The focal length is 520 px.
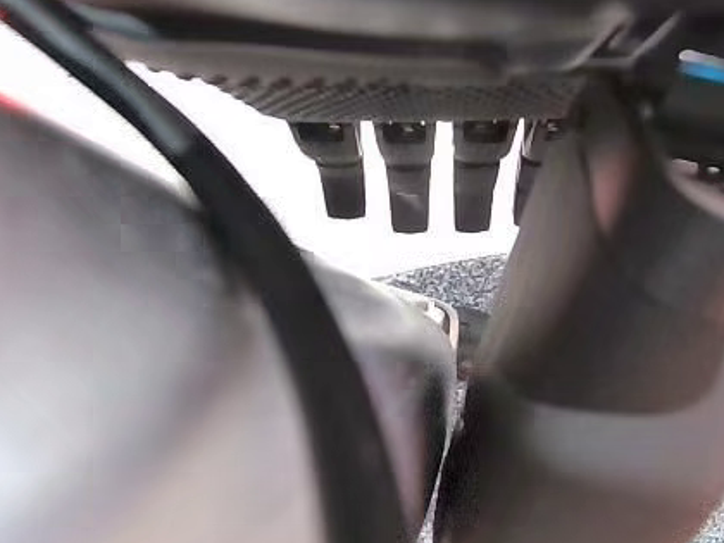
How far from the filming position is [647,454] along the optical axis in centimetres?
6.5

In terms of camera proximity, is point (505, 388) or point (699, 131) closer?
point (699, 131)

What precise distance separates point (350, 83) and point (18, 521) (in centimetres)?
6.0

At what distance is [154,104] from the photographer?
0.072 metres

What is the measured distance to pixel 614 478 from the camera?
6.9cm

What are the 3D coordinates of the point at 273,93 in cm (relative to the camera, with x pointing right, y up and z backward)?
(-1.3, 2.7, -8.1)

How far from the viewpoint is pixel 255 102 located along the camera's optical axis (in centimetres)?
8.7

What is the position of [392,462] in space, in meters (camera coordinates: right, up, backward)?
(0.005, -0.028, -0.078)

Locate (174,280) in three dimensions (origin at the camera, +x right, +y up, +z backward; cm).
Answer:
(-2.1, -0.1, -6.5)

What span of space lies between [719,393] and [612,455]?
16mm

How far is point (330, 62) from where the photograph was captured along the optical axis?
0.217 ft

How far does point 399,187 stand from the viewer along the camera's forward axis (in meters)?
0.160

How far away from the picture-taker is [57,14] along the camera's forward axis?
6.6 cm

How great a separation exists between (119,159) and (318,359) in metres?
0.036

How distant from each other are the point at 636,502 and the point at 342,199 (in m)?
0.108

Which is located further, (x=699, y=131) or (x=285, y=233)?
(x=285, y=233)

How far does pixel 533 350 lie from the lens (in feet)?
0.232

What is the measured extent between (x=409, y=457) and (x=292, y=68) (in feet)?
0.195

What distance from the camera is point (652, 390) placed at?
0.197 ft
